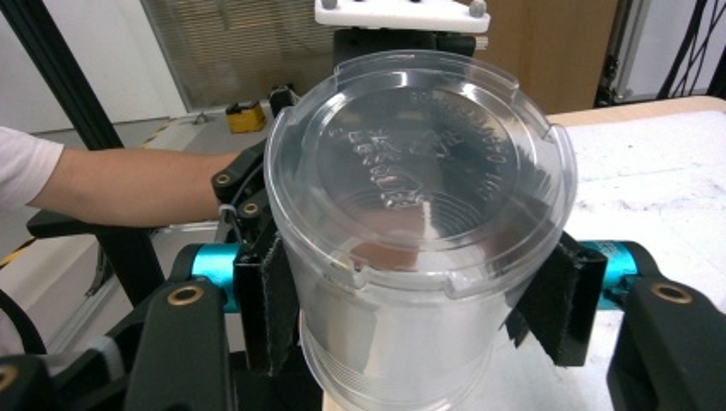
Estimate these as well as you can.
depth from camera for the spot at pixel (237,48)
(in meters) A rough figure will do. 2.38 meters.
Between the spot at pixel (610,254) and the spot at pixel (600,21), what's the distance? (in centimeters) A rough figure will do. 206 centimeters.
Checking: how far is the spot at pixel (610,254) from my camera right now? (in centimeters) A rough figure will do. 8 centimeters.
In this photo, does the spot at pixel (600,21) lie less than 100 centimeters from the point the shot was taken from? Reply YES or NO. NO.
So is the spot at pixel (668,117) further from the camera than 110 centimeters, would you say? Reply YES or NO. NO.
